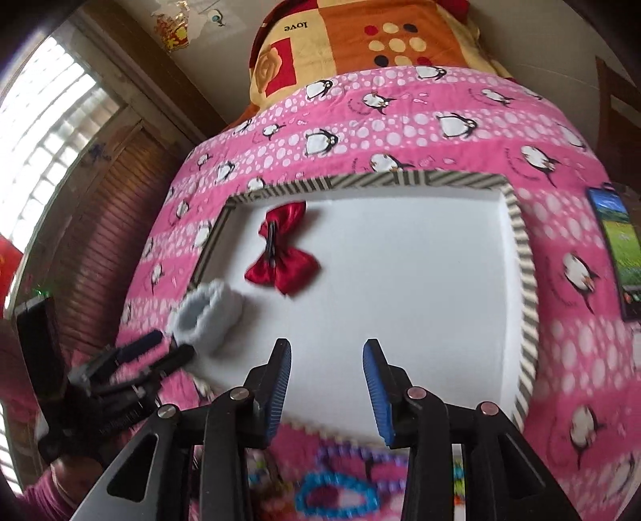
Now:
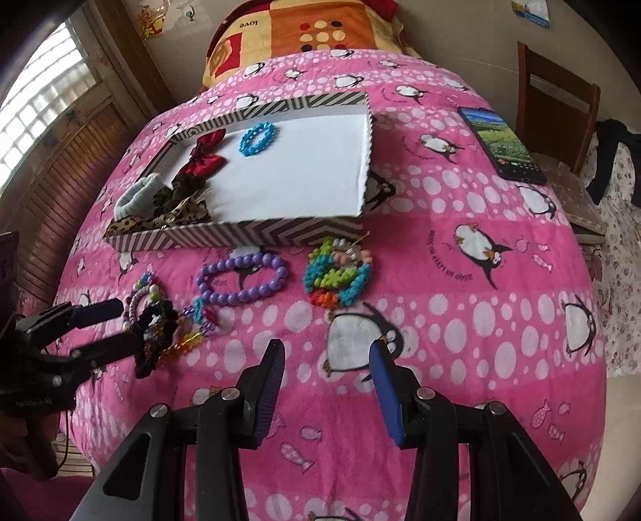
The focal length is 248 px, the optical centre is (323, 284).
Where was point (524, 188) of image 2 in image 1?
[636, 334]
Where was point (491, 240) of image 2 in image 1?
[595, 420]
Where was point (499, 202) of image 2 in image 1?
[615, 366]
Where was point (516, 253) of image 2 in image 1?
[607, 428]
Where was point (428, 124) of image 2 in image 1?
[567, 229]
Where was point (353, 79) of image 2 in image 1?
[463, 123]
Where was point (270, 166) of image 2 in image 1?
[390, 301]
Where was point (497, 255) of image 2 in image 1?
[593, 435]
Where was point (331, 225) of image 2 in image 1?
hidden
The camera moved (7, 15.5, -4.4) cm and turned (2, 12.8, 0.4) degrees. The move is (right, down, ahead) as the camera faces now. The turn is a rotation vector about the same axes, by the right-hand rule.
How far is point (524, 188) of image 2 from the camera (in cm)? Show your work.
Same point in image 1: (636, 334)
Lens distortion: too large to triangulate
Depth ≈ 18.6 cm
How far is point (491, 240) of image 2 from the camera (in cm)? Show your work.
Same point in image 1: (595, 420)
Lens distortion: too large to triangulate
Depth ≈ 17.0 cm
